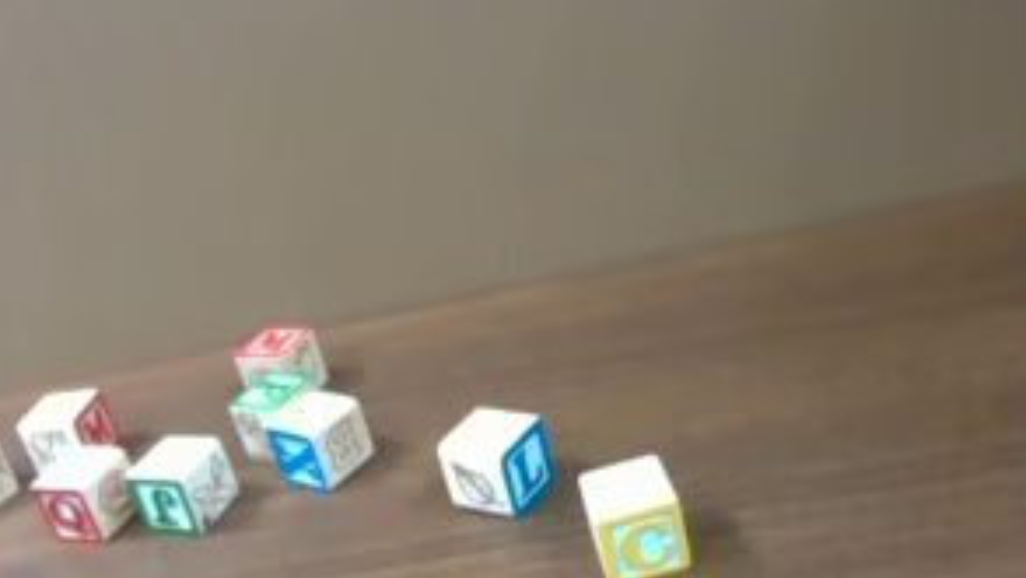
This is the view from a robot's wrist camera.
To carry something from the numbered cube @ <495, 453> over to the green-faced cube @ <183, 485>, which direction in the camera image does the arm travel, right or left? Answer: Left
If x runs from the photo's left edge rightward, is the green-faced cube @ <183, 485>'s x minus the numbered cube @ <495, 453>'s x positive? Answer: No
